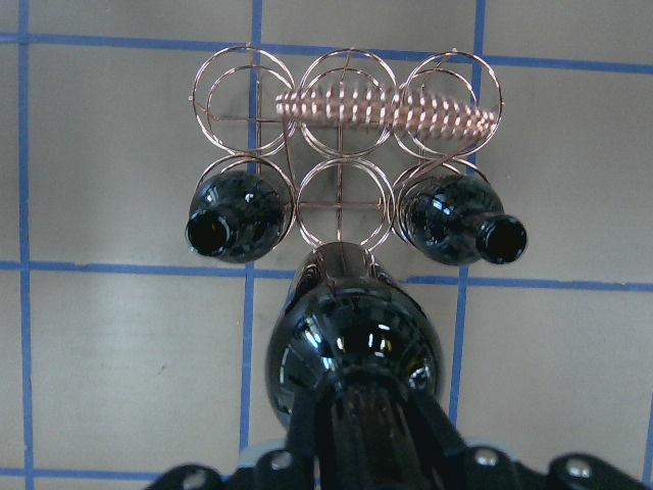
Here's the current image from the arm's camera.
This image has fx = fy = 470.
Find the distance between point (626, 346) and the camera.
54.4 centimetres
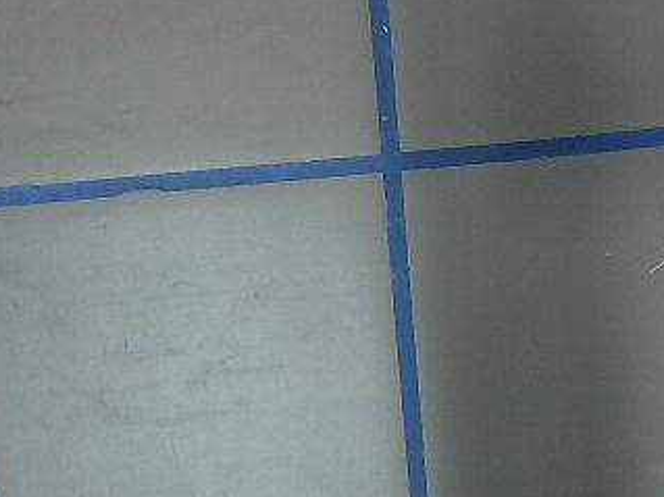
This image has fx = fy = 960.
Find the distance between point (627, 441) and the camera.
52.4 centimetres
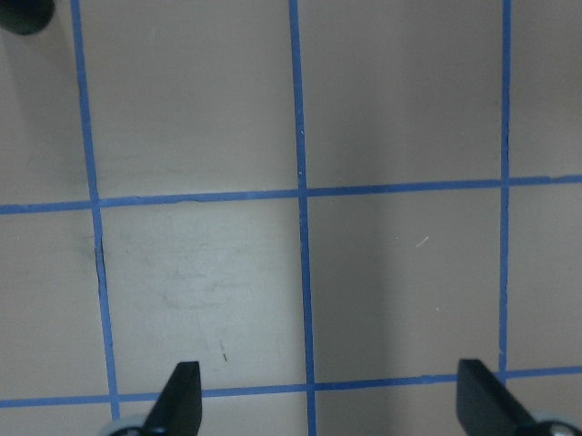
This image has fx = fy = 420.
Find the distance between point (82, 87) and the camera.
47.4 centimetres
